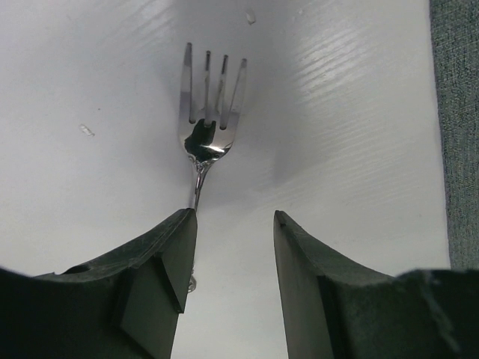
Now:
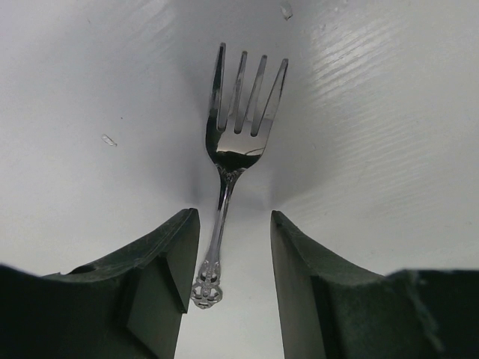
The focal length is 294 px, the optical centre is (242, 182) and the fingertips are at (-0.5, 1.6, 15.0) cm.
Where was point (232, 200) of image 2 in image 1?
[203, 189]
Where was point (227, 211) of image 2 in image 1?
[199, 199]
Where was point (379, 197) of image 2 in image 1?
[338, 190]
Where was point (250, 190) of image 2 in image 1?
[222, 179]
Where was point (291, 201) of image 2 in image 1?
[260, 191]
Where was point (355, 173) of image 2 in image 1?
[317, 166]
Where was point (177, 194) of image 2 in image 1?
[152, 183]
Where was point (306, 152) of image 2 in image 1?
[272, 145]
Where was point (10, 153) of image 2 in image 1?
out of view
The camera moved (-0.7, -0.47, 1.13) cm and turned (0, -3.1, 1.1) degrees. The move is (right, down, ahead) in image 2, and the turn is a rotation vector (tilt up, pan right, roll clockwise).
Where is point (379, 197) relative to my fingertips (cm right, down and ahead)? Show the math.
Match in image 1: (338, 190)
Lens distortion: small
Corrected for the turn = (338, 190) rotated by (0, 3.1, -1.1) degrees = (356, 188)
Shift in x = 356 - 379 = -23 px
Pixels from centre = 356 - 242 = 114 px
Depth = (focal length × move right - pixels from centre × move ahead) / shift = (294 × (-0.7) - 114 × 1.13) / (-23) = (-205.8 - 128.82) / (-23) = -334.62 / (-23) = 14.5 cm
Right of the camera = (x - centre x) × depth / focal length = (379 - 242) × 14.5 / 294 = 6.8 cm
Down from the camera = (y - centre y) × depth / focal length = (197 - 182) × 14.5 / 294 = 0.7 cm
Offset = (right, down, depth) - fingertips = (6.8, 0.7, 14.5) - (-0.5, 1.6, 15.0) = (7.3, -0.9, -0.5) cm
Is that point where the fingertips would close? no
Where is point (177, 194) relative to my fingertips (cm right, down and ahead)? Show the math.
Match in image 1: (152, 183)
Lens distortion: small
Corrected for the turn = (152, 183) rotated by (0, 3.1, -1.1) degrees = (169, 185)
Shift in y = 185 - 194 = -9 px, too small to triangulate
Estimated depth ≈ 15.3 cm
Right of the camera = (x - centre x) × depth / focal length = (177 - 242) × 15.3 / 294 = -3.4 cm
Down from the camera = (y - centre y) × depth / focal length = (194 - 182) × 15.3 / 294 = 0.6 cm
Offset = (right, down, depth) - fingertips = (-3.4, 0.6, 15.3) - (-0.5, 1.6, 15.0) = (-2.9, -1.0, 0.3) cm
Is that point where the fingertips would close? maybe
